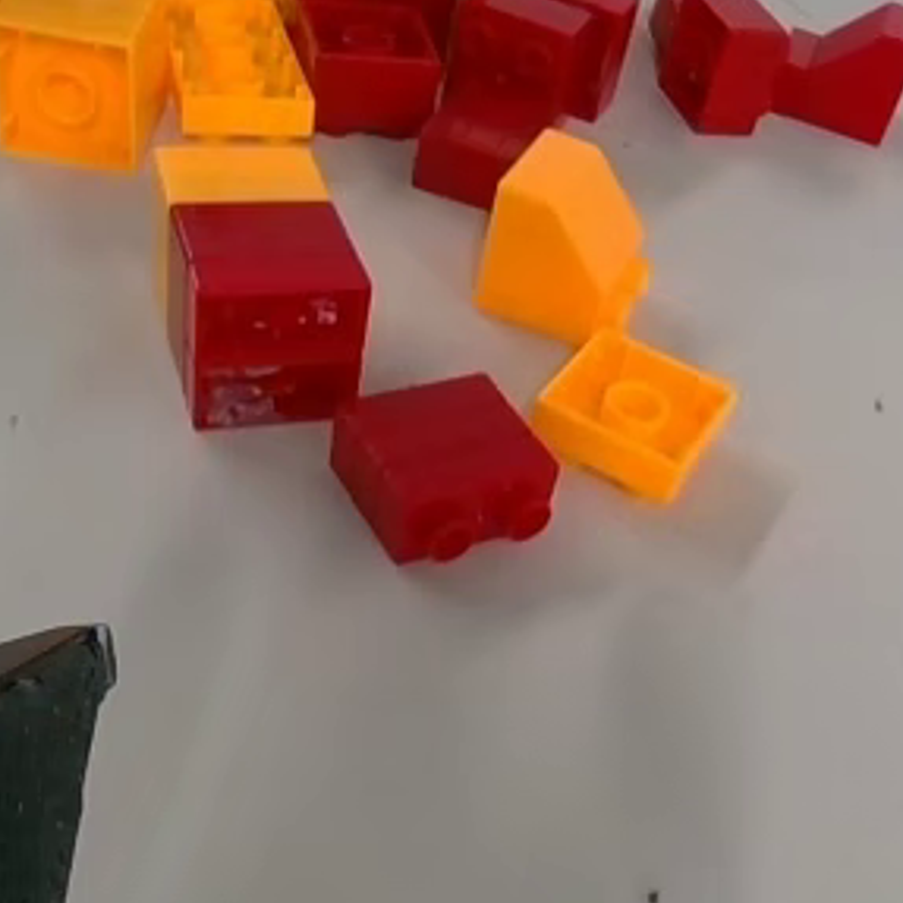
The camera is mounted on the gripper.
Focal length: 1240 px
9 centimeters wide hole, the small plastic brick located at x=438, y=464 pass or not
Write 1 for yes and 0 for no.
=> 1
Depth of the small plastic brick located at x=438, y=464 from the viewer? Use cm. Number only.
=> 21.3
